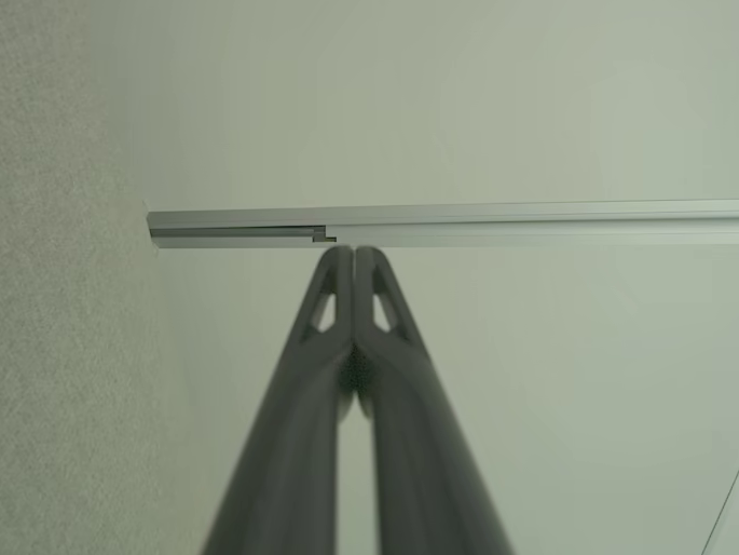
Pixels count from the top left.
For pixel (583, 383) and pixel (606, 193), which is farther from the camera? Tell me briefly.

Farther: pixel (583, 383)

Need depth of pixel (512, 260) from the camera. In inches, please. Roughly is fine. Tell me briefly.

Roughly 31 inches from the viewpoint.

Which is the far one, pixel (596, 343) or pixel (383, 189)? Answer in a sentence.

The farther one is pixel (596, 343).

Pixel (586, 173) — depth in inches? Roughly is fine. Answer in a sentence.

I'd say 27 inches.

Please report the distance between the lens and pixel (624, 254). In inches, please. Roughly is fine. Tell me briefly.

Somewhere near 31 inches.

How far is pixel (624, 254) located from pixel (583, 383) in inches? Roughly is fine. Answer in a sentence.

I'd say 10 inches.

